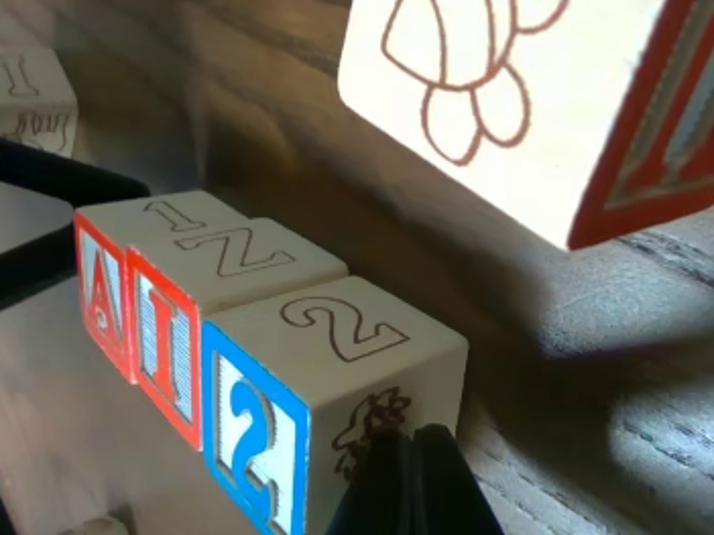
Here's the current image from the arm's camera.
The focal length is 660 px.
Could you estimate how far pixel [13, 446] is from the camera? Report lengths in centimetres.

Looks like 46.6 centimetres.

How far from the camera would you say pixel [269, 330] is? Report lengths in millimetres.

Roughly 98 millimetres.

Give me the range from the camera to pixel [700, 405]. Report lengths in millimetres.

72 millimetres from the camera.

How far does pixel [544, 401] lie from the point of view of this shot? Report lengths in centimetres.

Estimated at 9.0 centimetres.

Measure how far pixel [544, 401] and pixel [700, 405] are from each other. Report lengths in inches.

It's about 0.9 inches.

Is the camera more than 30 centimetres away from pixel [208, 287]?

Nope

